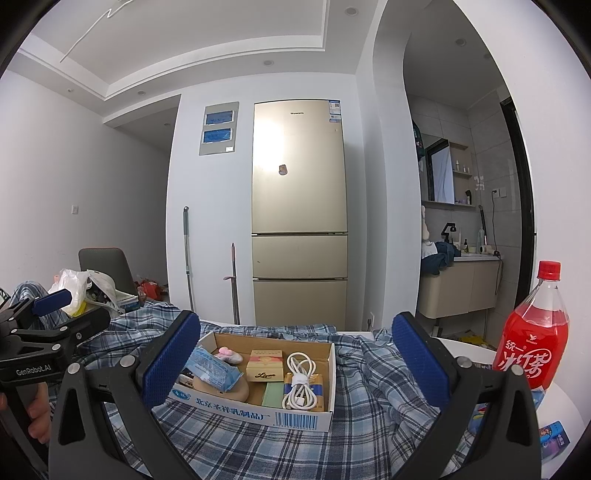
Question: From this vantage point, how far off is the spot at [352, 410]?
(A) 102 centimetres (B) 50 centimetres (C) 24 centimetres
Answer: C

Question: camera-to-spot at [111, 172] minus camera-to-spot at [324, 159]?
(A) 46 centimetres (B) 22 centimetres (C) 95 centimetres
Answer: C

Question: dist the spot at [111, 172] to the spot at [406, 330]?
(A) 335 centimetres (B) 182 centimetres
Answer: A

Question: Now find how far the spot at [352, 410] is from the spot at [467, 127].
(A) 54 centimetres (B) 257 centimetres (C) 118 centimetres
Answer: B

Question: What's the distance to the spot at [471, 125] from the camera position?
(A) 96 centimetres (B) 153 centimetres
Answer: B

